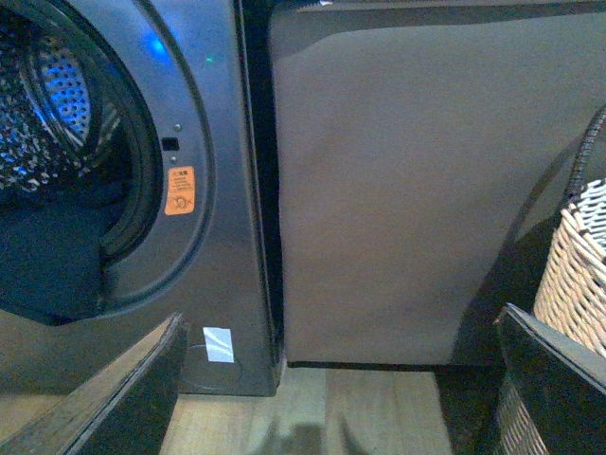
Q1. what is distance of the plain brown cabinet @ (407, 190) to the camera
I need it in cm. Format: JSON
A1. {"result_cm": 37.3}

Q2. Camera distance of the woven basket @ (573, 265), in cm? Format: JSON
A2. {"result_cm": 33.0}

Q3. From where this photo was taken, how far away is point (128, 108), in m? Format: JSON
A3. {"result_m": 0.391}

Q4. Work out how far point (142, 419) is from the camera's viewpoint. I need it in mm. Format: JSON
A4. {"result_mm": 78}

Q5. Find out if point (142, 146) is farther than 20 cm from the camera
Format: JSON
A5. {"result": true}

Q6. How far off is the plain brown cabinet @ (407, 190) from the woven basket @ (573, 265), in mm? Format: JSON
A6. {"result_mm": 159}

